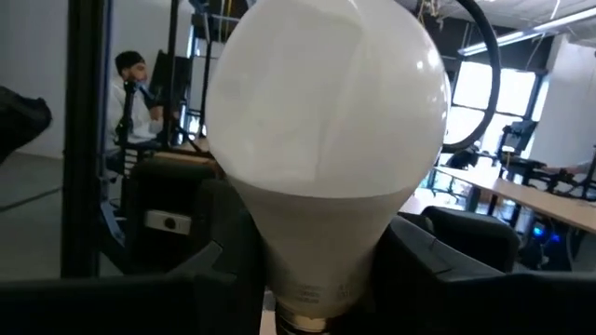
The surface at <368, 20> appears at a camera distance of 0.07 m.
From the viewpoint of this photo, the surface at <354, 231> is 0.07 m away.
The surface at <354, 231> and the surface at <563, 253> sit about 3.47 m from each other.
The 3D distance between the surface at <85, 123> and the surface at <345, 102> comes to 0.35 m.
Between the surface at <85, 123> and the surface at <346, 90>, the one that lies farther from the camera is the surface at <85, 123>.
